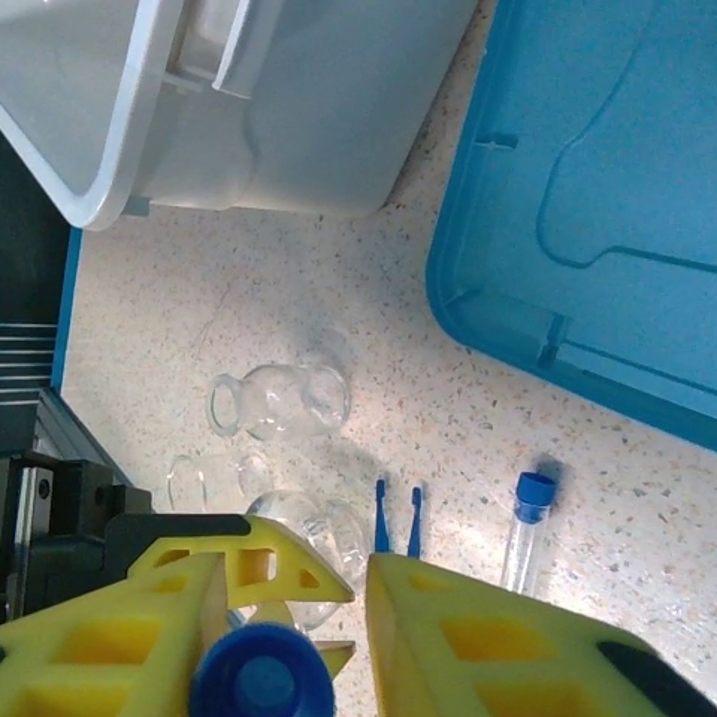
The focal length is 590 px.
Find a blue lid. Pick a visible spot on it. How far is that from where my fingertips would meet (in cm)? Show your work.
Where the fingertips would meet: at (296, 581), depth ≈ 9.3 cm
Blue lid: at (263, 671), depth ≈ 6.2 cm
Ahead = object depth − fingertip depth = 6.2 − 9.3 = -3.1 cm
Right of the fingertips ≈ -0.4 cm
Down from the fingertips ≈ -0.2 cm
Straight-line distance = √(ahead² + right² + down²) = √((-3.1)² + (-0.4)² + (-0.2)²) = 3.1 cm
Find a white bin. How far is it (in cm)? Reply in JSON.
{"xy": [287, 105], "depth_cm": 24.3}
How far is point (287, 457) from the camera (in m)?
0.398
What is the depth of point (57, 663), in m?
0.061
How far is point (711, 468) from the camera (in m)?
0.214
